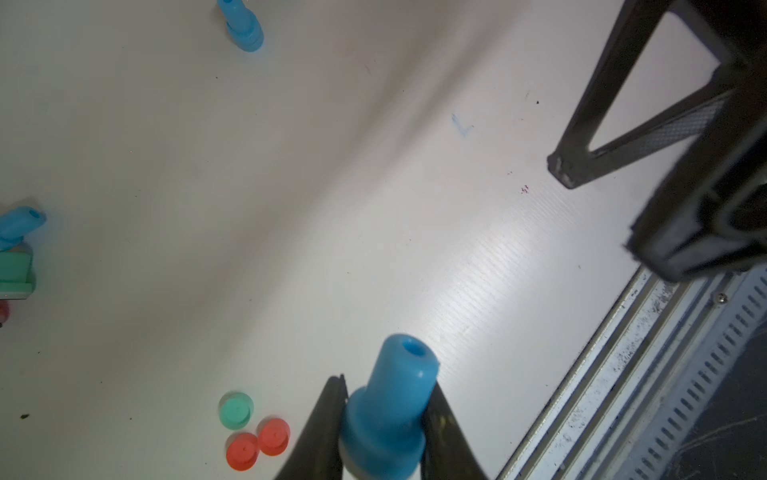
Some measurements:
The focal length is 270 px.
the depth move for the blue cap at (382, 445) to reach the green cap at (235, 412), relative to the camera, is farther
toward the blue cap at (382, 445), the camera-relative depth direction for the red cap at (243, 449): closer
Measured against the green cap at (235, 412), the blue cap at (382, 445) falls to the right in the image.
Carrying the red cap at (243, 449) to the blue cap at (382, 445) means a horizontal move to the right in the frame.
